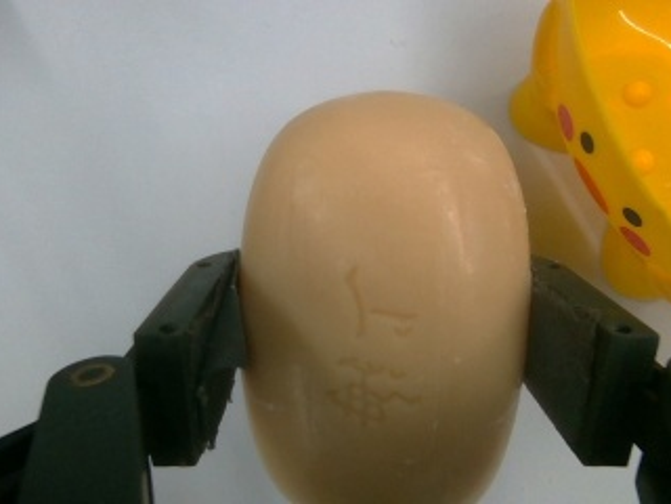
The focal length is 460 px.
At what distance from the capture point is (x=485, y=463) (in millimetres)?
84

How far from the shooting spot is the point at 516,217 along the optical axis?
0.08m

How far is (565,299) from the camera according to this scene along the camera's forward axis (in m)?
0.08

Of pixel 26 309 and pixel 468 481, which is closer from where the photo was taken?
pixel 468 481

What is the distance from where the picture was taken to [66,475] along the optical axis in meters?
0.05

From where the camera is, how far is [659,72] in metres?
0.13

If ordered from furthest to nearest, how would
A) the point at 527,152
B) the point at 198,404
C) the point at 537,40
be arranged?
the point at 527,152 > the point at 537,40 > the point at 198,404

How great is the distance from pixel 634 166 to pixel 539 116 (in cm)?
5.2

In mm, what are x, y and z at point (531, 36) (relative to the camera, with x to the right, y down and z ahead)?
(71, -78, 164)

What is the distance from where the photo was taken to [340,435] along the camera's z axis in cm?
7.8

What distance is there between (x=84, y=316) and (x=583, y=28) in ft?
0.59

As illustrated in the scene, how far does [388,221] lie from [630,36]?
0.349 ft

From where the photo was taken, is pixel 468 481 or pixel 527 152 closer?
pixel 468 481

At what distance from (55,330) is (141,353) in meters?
0.12

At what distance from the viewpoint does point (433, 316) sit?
0.243 feet

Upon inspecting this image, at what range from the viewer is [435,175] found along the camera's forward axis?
0.07 meters

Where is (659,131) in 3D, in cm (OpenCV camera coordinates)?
(9.2, -3.4, 13.0)

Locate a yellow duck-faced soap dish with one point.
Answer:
(669, 148)
